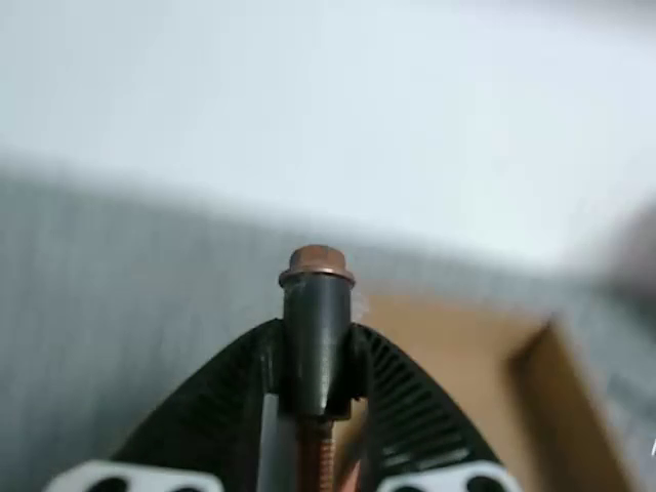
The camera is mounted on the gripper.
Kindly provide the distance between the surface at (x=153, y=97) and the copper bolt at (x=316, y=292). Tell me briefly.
Straight-line distance, the surface at (x=153, y=97) to the copper bolt at (x=316, y=292): 32.9 centimeters.

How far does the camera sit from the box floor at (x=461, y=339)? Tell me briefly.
The estimated depth of the box floor at (x=461, y=339) from the camera is 31.9 centimeters.

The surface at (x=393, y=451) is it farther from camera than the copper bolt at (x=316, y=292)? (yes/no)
no

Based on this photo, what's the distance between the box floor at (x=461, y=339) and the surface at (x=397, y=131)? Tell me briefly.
distance from the box floor at (x=461, y=339) to the surface at (x=397, y=131) is roughly 17.8 centimeters

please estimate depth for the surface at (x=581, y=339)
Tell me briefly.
The z-distance from the camera to the surface at (x=581, y=339) is 38.5 centimeters.

